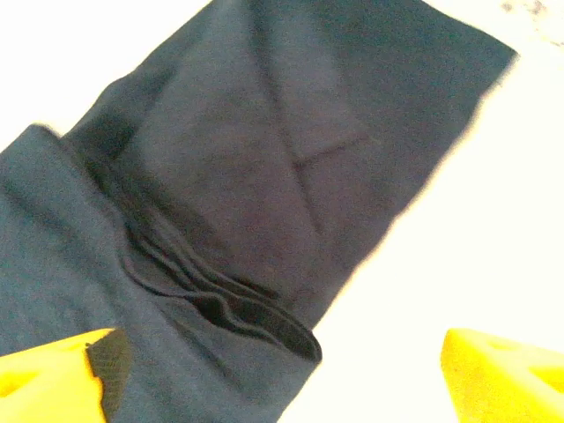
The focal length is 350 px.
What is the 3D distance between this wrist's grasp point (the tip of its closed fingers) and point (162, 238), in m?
0.10

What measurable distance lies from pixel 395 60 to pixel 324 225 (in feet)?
0.41

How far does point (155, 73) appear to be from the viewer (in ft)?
0.61

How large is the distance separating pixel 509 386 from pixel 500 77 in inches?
10.38

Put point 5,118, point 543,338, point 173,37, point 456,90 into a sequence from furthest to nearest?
point 543,338 → point 456,90 → point 173,37 → point 5,118

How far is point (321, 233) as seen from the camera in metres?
0.20

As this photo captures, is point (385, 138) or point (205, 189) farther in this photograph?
point (385, 138)

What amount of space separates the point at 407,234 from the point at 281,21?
0.16 m

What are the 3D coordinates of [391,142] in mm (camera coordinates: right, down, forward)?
(71, -47, 224)

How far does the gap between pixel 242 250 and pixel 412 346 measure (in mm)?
136

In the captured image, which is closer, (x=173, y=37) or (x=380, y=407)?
(x=173, y=37)

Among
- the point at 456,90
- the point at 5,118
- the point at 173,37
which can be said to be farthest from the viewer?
the point at 456,90

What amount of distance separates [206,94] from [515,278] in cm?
26.2

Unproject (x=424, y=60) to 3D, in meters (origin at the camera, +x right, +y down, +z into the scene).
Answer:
(0.097, -0.106, 0.235)

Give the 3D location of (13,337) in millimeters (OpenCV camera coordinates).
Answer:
(-117, 53, 150)

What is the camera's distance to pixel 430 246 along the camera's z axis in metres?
0.24

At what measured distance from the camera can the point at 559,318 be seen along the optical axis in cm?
27.7

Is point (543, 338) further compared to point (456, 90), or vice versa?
point (543, 338)

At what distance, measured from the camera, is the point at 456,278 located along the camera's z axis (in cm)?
24.7

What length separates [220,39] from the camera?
7.70 inches

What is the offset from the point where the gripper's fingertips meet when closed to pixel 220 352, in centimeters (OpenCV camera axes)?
(-2.9, 2.9, 6.8)

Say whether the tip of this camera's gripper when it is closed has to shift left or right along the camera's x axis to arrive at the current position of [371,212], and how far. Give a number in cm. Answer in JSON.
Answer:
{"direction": "right", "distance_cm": 5.4}

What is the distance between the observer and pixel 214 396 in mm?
160

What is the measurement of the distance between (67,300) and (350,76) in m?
0.20

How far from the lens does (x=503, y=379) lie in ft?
0.23

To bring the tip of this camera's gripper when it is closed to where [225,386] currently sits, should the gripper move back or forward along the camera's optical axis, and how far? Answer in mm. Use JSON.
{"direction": "forward", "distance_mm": 68}

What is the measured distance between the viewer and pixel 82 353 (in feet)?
0.25
